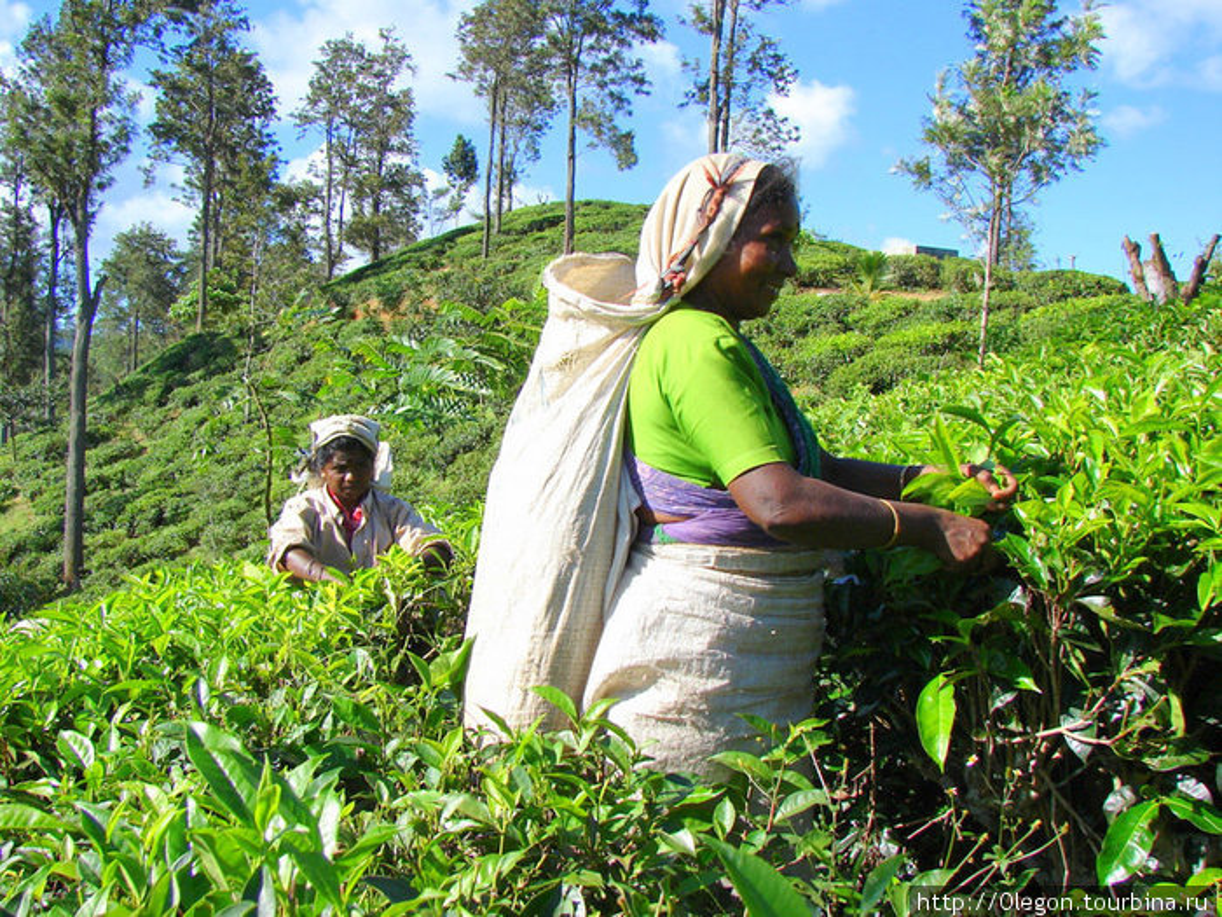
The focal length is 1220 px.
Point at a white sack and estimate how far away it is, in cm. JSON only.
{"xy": [556, 500], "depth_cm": 184.9}
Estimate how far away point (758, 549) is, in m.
1.778
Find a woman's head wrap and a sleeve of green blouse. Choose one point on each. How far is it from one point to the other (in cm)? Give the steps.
Woman's head wrap: at (692, 224), depth ≈ 187.9 cm
Sleeve of green blouse: at (725, 407), depth ≈ 170.5 cm
Gap across the image ≈ 29.1 cm
Depth gap = 187.9 − 170.5 = 17.4 cm
Straight-line distance = √(gap across the image² + depth gap²) = √(29.1² + 17.4²) = 33.9 cm
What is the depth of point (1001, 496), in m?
1.734
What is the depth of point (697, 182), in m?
1.886
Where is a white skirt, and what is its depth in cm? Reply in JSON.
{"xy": [709, 648], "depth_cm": 175.7}
